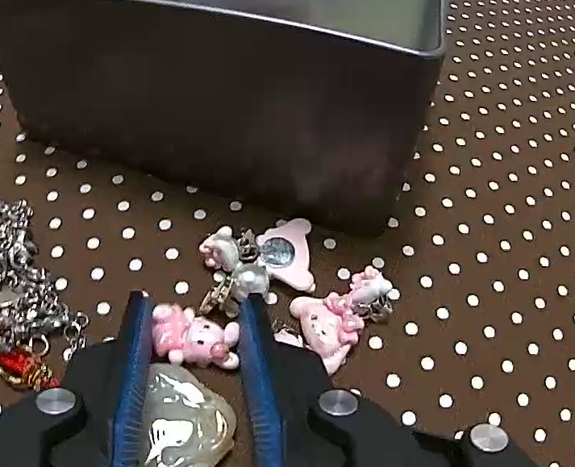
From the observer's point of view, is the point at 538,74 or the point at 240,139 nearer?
the point at 240,139

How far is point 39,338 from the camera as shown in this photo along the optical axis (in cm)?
12.6

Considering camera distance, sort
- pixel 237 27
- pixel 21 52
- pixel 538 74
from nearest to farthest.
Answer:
pixel 237 27 → pixel 21 52 → pixel 538 74

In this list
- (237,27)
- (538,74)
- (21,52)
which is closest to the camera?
(237,27)

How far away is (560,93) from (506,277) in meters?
0.13

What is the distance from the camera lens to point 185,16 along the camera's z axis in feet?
0.36

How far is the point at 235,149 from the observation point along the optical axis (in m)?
0.14

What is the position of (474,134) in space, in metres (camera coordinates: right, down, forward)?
(0.079, -0.039, 0.194)

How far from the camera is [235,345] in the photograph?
132mm

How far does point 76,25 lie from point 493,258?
0.489ft

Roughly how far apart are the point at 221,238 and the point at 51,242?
5.6 centimetres

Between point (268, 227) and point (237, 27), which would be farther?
point (268, 227)

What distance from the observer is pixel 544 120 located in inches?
8.07

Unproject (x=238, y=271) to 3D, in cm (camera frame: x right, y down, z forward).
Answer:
(-1.4, 1.1, 13.9)

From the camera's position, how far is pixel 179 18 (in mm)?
112

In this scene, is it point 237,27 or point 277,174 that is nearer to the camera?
point 237,27

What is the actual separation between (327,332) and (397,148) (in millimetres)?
51

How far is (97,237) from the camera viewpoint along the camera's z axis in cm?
14.9

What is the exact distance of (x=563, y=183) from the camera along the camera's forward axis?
183mm

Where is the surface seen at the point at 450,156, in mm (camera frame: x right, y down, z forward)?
(64, -28, 184)

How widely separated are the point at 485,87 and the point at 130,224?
0.17 metres

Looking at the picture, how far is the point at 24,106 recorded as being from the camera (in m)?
0.16

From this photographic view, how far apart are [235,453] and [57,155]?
123 millimetres
